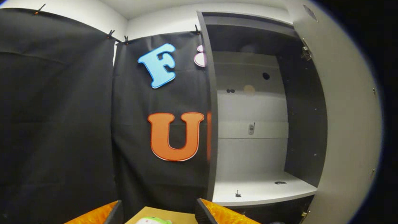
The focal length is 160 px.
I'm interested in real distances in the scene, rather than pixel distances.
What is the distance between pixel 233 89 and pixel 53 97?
0.819 meters

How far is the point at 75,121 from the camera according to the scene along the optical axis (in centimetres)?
57.6

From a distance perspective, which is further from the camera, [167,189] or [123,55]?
[123,55]

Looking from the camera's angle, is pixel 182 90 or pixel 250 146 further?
pixel 182 90

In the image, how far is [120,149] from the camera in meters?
0.751

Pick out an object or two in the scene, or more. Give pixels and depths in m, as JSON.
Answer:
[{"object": "green tuft", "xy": [156, 221], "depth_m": 0.406}]

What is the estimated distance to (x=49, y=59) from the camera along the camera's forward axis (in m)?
0.426

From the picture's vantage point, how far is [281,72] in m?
0.589

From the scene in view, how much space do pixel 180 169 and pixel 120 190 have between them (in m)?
0.437

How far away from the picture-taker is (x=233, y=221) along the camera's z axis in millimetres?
88

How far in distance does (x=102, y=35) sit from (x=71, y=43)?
0.269m

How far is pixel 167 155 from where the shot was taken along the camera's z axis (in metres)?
0.734

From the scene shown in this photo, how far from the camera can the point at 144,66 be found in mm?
886

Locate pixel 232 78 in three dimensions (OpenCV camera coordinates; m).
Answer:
(0.142, -0.158, 0.611)

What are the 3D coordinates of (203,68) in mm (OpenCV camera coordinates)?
(38, -289, 859)

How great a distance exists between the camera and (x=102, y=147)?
2.257 feet

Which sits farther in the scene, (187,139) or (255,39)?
(187,139)

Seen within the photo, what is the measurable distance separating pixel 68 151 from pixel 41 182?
24.7cm
